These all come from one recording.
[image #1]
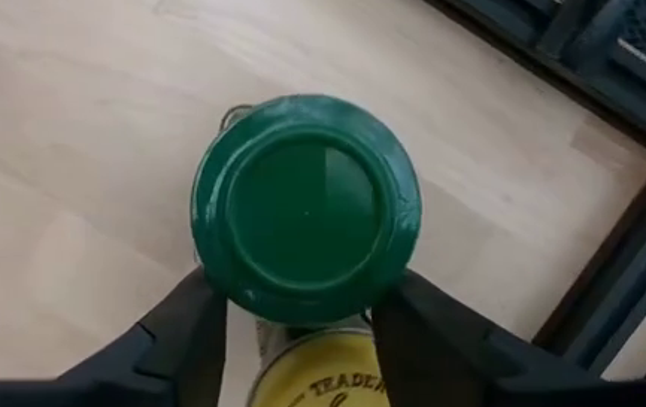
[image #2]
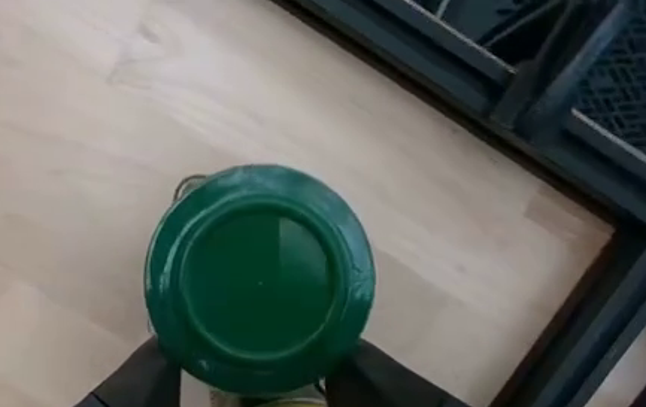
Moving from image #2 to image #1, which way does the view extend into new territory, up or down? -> down
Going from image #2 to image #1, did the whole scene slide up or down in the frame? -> up
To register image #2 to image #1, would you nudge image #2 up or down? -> up
